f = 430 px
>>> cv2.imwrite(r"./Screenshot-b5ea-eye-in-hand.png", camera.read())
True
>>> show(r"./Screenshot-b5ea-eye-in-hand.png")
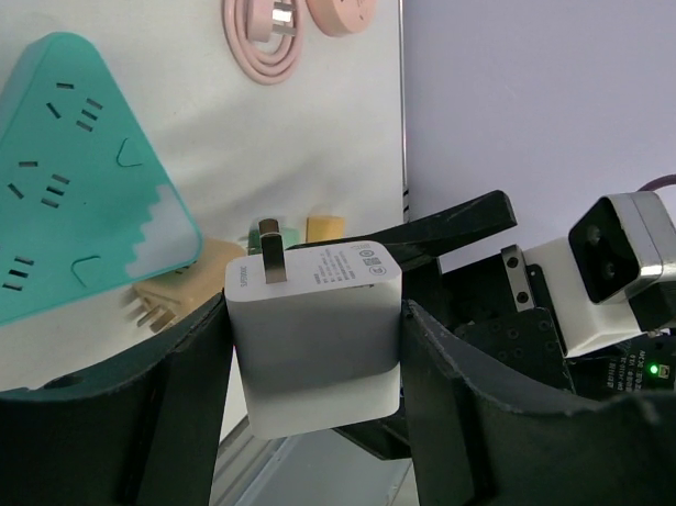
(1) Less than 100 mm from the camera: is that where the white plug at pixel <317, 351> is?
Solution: No.
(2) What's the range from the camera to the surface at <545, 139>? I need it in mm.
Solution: 627 mm.
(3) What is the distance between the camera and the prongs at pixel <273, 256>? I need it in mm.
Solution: 129 mm.
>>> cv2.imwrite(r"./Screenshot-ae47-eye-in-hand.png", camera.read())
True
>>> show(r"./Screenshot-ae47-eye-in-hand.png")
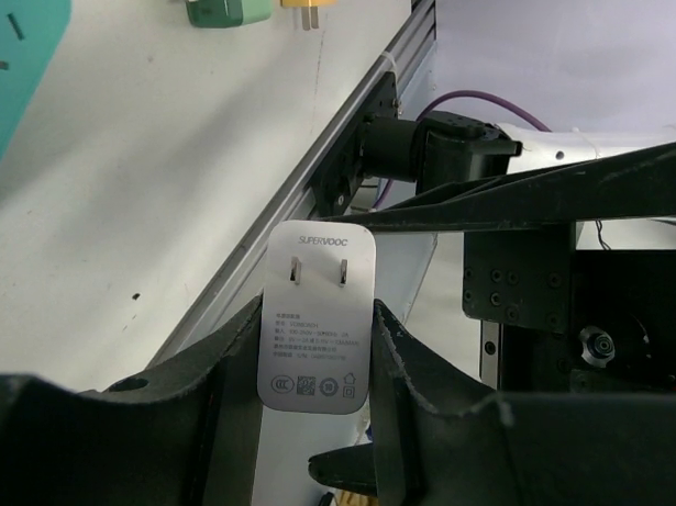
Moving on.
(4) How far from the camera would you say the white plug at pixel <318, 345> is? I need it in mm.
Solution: 121 mm.
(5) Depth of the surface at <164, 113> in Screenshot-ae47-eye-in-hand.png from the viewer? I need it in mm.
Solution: 228 mm.
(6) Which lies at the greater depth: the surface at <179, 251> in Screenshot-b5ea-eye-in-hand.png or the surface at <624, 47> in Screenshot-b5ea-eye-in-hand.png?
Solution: The surface at <624, 47> in Screenshot-b5ea-eye-in-hand.png.
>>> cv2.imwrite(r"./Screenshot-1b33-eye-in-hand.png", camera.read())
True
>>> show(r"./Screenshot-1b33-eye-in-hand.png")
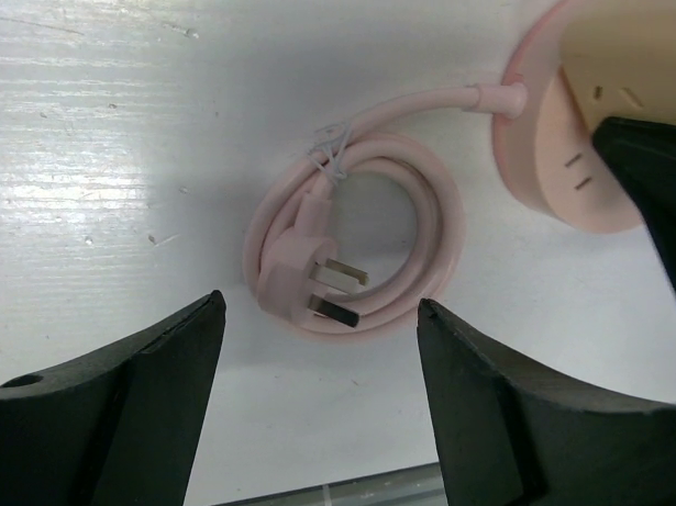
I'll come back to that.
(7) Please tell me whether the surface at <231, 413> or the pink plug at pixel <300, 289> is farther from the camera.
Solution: The surface at <231, 413>.
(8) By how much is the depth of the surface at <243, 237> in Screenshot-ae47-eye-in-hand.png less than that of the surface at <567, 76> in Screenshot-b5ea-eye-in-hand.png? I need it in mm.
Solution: 256 mm.
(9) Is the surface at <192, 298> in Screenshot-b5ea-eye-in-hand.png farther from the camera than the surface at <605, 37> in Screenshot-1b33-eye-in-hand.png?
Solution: Yes.
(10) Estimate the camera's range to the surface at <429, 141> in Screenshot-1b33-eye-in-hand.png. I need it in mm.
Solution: 182 mm.
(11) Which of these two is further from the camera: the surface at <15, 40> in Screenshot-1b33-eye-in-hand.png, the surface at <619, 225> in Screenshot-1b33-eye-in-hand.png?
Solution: The surface at <619, 225> in Screenshot-1b33-eye-in-hand.png.
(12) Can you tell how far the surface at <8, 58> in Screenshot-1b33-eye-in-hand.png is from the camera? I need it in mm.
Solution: 134 mm.
